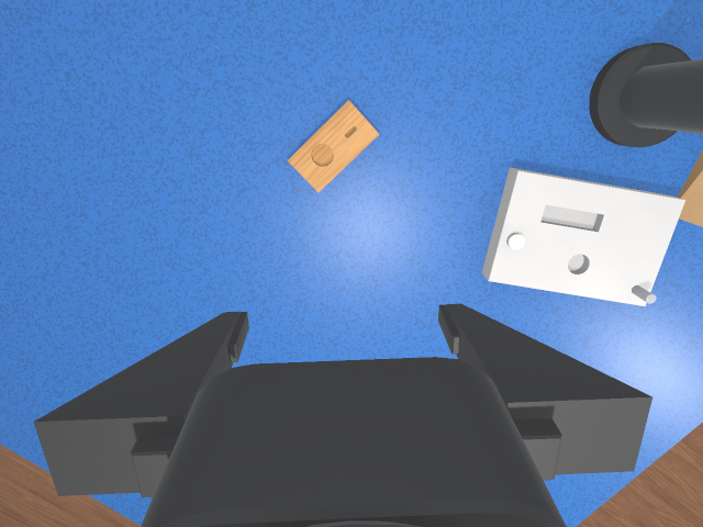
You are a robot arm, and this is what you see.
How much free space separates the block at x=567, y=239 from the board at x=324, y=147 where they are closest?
13.2 centimetres.
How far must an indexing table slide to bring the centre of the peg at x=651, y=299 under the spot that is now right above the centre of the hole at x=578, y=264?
6.7 centimetres.
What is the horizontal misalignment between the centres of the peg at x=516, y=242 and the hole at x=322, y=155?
20.2 centimetres.
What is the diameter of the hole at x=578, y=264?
2.1 centimetres.
